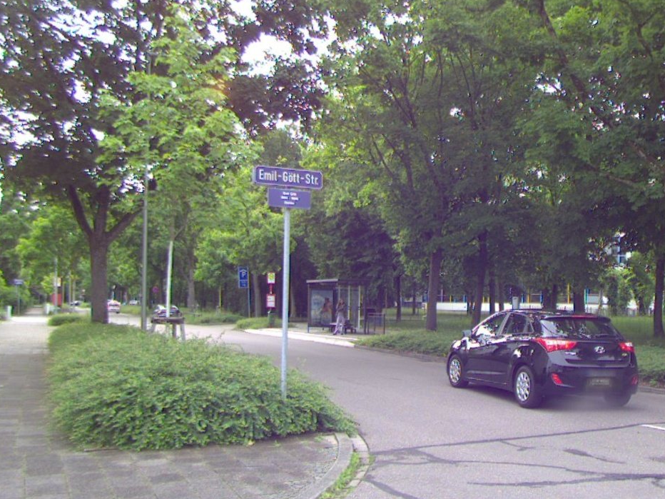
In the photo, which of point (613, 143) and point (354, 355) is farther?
point (354, 355)

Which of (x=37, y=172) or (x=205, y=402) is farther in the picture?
(x=37, y=172)

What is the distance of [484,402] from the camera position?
10.1m

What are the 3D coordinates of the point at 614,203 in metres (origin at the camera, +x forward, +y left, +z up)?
(21.90, -9.08, 1.44)

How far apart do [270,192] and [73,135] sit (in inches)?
589

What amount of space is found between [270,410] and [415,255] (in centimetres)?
2341

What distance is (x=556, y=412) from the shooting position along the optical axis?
919 centimetres

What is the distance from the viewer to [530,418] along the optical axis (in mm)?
8757

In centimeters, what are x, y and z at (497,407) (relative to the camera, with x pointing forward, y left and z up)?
(957, -232, -213)

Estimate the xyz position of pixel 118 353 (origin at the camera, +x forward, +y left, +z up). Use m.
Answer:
(8.90, 2.59, -1.24)

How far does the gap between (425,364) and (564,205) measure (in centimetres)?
884

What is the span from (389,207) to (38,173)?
35.9ft

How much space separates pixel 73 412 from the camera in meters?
7.55

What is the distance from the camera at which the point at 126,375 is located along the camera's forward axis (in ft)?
25.9

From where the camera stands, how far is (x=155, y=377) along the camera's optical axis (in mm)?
7844

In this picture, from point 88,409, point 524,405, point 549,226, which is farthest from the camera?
point 549,226

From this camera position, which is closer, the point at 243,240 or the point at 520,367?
the point at 520,367

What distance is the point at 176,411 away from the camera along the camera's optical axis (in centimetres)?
754

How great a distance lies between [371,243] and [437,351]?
1977cm

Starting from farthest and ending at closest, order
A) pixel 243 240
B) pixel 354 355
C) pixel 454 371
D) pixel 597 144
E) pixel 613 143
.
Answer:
pixel 243 240
pixel 354 355
pixel 613 143
pixel 597 144
pixel 454 371

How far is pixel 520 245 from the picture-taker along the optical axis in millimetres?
32197

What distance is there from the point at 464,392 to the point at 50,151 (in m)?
15.1

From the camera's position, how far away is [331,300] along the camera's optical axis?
3567 centimetres
